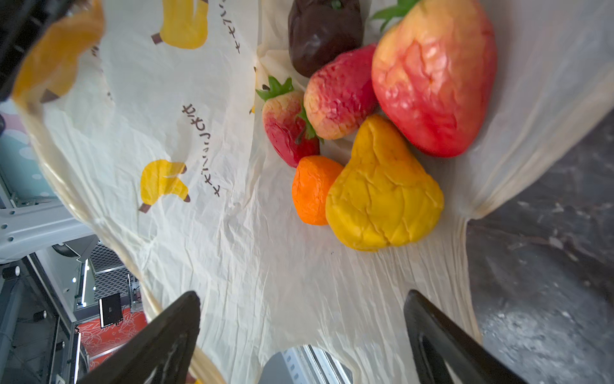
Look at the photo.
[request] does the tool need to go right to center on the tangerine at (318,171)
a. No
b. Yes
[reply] b
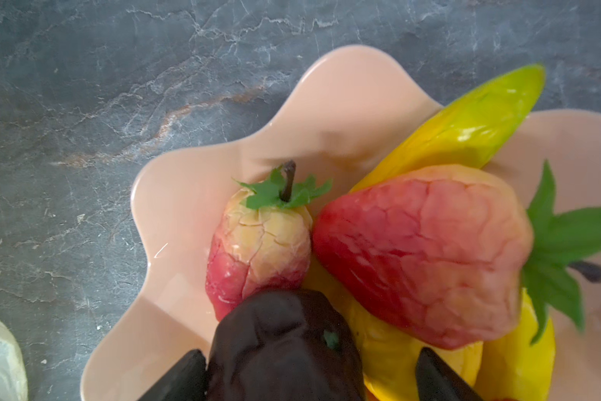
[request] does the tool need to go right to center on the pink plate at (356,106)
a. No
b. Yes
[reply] b
